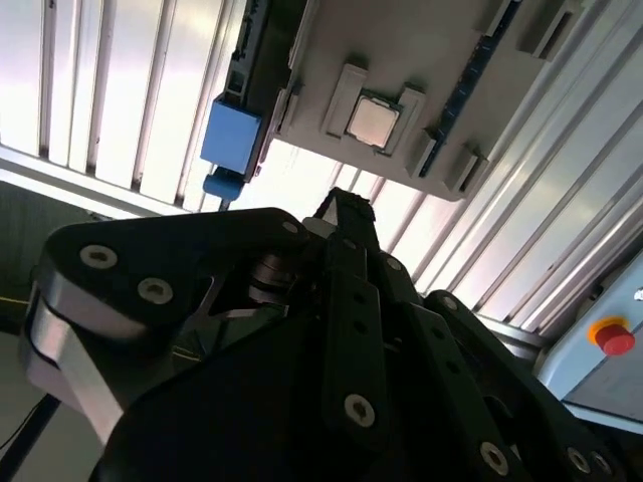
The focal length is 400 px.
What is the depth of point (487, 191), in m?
0.351
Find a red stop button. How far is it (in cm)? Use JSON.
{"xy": [615, 340], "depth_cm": 36.3}
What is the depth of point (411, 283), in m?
0.123
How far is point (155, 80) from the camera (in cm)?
31.2
